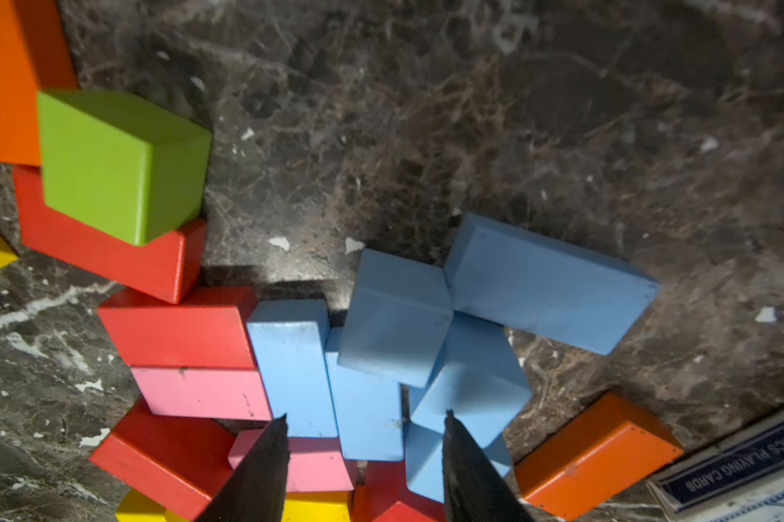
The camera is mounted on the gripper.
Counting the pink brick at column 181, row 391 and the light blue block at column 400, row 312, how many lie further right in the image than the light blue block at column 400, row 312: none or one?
none
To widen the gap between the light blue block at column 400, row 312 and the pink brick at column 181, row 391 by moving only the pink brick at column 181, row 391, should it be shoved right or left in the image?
left
